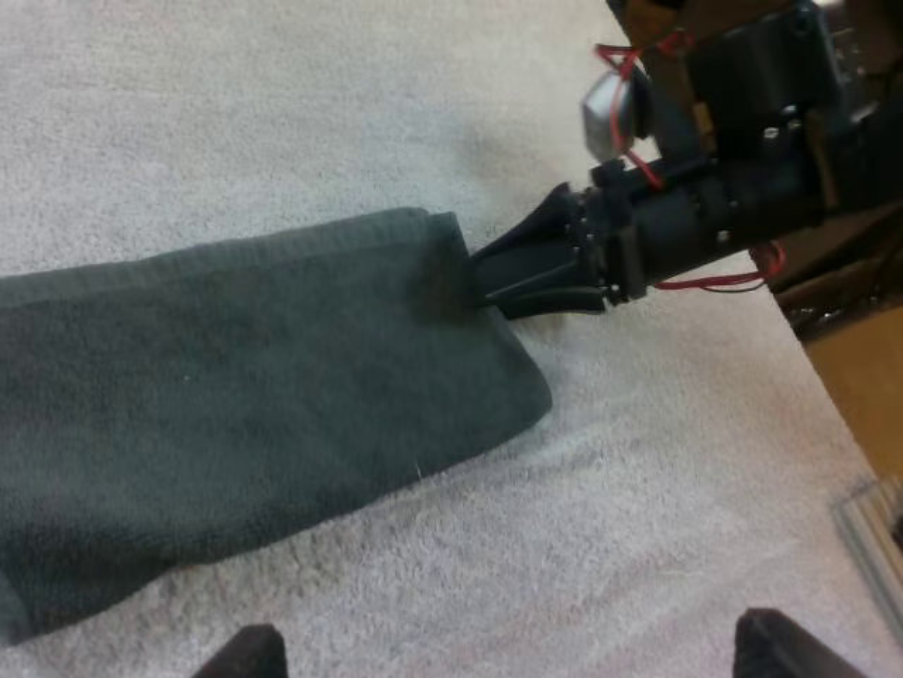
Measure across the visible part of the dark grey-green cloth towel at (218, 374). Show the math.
True size ≈ 12.1 cm
Edges: (171, 254), (283, 536)
Size in the image = √((283 − 171)² + (536 − 254)²) = 303 px
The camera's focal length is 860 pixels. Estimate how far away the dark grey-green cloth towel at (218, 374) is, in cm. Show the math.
Distance = focal length × true size ÷ size in the image = 860 × 12.1 ÷ 303 = 34.3 cm
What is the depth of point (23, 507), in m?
0.274
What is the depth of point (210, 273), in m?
0.352
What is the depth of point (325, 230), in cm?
40.1
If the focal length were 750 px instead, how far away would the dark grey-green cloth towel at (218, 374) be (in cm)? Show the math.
Distance = focal length × true size ÷ size in the image = 750 × 12.1 ÷ 303 = 30.0 cm
